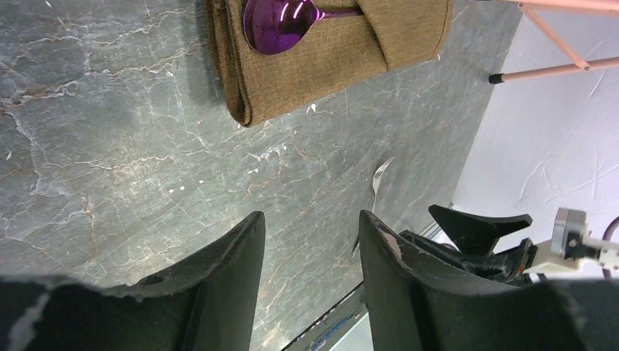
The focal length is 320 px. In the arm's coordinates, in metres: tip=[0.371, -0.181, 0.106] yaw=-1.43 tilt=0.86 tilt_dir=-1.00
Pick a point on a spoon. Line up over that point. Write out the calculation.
Spoon: pixel (278, 20)
Spot straight below the gripper: (204, 151)
Offset right in the image ≈ 0.044 m
Offset up in the image ≈ 0.077 m
Image right, in the arm's axes = (cos(yaw), sin(yaw)) = (cos(-1.43), sin(-1.43)) = (0.140, -0.990)
Image up, in the arm's axes = (-sin(yaw), cos(yaw)) = (0.990, 0.140)
Move = offset right × image right + offset up × image up = 0.044 × (0.140, -0.990) + 0.077 × (0.990, 0.140) = (0.082, -0.033) m
Target = tip + move = (0.371, -0.181) + (0.082, -0.033) = (0.453, -0.214) m
Distance to move = √(0.082² + (-0.033)²) = 0.088 m
Lined up to begin with (within 0.02 m)? 0.088 ≥ 0.02, so no
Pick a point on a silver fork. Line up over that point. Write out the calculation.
Silver fork: pixel (379, 172)
Spot straight below the gripper: (204, 151)
Offset right in the image ≈ 0.234 m
Offset up in the image ≈ -0.122 m
Image right, in the arm's axes = (cos(yaw), sin(yaw)) = (cos(-1.43), sin(-1.43)) = (0.140, -0.990)
Image up, in the arm's axes = (-sin(yaw), cos(yaw)) = (0.990, 0.140)
Move = offset right × image right + offset up × image up = 0.234 × (0.140, -0.990) + (-0.122) × (0.990, 0.140) = (-0.088, -0.249) m
Target = tip + move = (0.371, -0.181) + (-0.088, -0.249) = (0.283, -0.430) m
Distance to move = √((-0.088)² + (-0.249)²) = 0.264 m
Lined up to begin with (within 0.02 m)? 0.264 ≥ 0.02, so no
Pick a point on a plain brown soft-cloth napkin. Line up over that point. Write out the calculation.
Plain brown soft-cloth napkin: pixel (358, 47)
Spot straight below the gripper: (204, 151)
Offset right in the image ≈ 0.131 m
Offset up in the image ≈ 0.050 m
Image right, in the arm's axes = (cos(yaw), sin(yaw)) = (cos(-1.43), sin(-1.43)) = (0.140, -0.990)
Image up, in the arm's axes = (-sin(yaw), cos(yaw)) = (0.990, 0.140)
Move = offset right × image right + offset up × image up = 0.131 × (0.140, -0.990) + 0.050 × (0.990, 0.140) = (0.068, -0.123) m
Target = tip + move = (0.371, -0.181) + (0.068, -0.123) = (0.439, -0.304) m
Distance to move = √(0.068² + (-0.123)²) = 0.141 m
Lined up to begin with (within 0.02 m)? 0.141 ≥ 0.02, so no
